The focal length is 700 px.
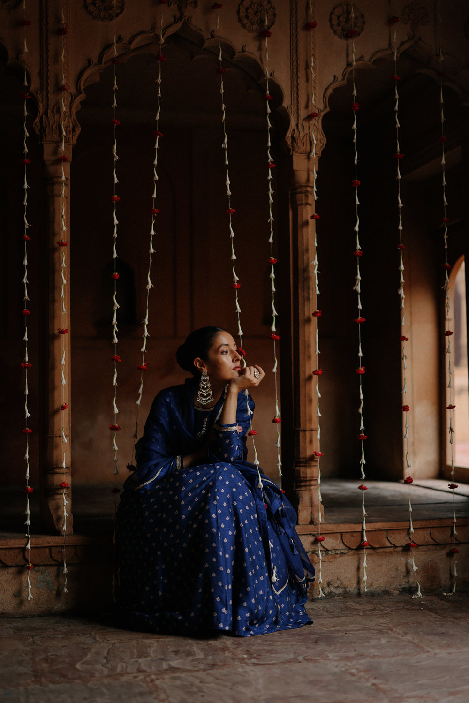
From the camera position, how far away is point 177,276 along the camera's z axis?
7.73m

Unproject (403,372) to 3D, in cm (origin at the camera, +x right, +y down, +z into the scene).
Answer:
(173, 21, 721)

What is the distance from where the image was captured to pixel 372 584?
183 inches

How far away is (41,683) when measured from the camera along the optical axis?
3.12m

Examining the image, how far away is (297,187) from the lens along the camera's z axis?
16.1ft

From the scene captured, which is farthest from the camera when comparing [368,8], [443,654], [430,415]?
[430,415]

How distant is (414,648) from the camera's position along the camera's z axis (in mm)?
3539

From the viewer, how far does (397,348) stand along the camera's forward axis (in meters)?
7.41

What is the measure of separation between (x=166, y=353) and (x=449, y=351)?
3182 mm

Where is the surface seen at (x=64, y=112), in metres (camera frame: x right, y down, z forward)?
(-1.10, -1.55, 4.54)

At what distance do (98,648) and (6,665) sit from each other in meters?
0.45

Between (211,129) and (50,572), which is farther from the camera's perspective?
(211,129)

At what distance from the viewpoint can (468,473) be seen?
6934 millimetres

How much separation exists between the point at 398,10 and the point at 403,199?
105 inches

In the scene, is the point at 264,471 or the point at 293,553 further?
the point at 264,471

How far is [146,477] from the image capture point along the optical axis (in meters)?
3.96

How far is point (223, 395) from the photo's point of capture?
4.16m

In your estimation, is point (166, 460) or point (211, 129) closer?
point (166, 460)

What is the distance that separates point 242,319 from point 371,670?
4970 millimetres

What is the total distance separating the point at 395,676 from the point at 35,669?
1.66m

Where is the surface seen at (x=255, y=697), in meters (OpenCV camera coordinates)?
(0.09, 1.46, 2.95)

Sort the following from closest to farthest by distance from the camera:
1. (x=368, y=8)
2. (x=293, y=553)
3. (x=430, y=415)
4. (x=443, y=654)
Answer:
1. (x=443, y=654)
2. (x=293, y=553)
3. (x=368, y=8)
4. (x=430, y=415)

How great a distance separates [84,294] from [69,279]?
9.97 ft
